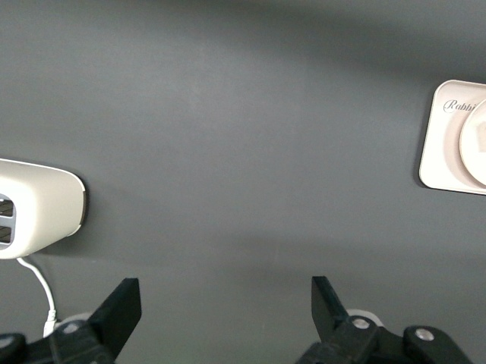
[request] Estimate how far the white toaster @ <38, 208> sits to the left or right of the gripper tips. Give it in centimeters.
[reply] left by 30.8 cm
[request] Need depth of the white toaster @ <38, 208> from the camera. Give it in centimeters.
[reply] approximately 44.8 cm
